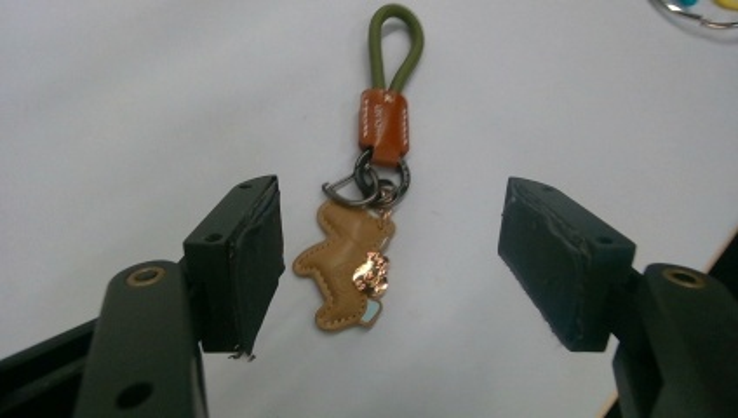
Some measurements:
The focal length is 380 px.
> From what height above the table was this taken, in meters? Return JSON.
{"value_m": 0.16}
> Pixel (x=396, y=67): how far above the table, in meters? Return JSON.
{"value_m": 0.00}
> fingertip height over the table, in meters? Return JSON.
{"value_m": 0.07}
